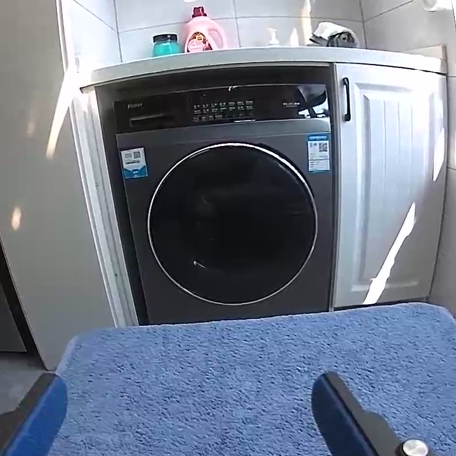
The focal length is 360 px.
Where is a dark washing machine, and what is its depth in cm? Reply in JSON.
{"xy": [228, 173], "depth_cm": 92.6}
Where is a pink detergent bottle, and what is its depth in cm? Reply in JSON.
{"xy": [202, 34], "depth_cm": 120.9}
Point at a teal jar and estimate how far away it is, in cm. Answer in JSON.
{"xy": [167, 42], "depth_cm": 123.0}
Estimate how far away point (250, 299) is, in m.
1.089
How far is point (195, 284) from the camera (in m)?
1.082
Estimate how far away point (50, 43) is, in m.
0.727
